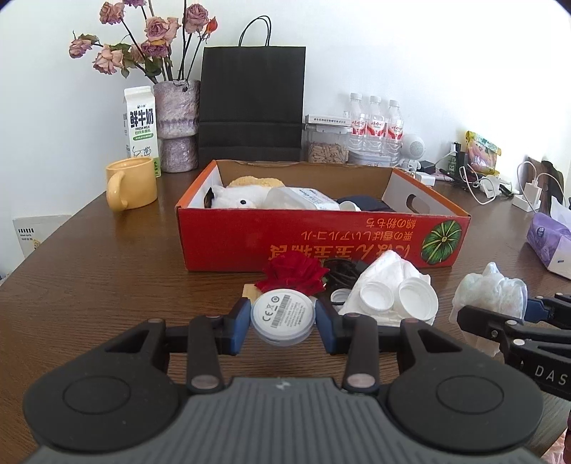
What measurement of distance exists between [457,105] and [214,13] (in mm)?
831

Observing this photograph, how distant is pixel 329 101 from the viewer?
685 mm

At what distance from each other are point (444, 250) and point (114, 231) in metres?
0.450

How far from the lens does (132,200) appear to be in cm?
40.7

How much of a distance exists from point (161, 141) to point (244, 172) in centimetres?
33.5

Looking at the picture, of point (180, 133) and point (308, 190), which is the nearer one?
point (308, 190)

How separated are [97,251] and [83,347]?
167 mm

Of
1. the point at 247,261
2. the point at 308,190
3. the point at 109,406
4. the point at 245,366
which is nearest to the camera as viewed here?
the point at 109,406

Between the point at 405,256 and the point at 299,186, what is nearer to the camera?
the point at 405,256

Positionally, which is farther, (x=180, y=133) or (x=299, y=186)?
(x=180, y=133)

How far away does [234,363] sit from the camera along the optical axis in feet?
0.569

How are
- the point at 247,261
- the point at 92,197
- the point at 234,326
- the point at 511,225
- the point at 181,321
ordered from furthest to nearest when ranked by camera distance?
the point at 92,197, the point at 511,225, the point at 247,261, the point at 181,321, the point at 234,326

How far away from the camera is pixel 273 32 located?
578mm

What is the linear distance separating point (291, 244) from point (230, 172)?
0.239m

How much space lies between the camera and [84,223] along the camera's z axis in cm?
35.9

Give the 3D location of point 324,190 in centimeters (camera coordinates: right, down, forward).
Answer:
(7.2, -8.7, 46.8)

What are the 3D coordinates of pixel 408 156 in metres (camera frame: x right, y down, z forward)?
(0.380, -0.252, 0.726)

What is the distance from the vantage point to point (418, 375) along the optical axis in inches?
2.25

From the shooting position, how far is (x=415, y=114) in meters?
0.710

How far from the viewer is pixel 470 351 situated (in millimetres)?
63

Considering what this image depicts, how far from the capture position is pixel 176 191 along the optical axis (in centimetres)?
50.2

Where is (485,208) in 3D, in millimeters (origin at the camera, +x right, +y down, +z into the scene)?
(520, -76, 540)

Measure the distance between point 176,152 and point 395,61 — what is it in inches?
27.34
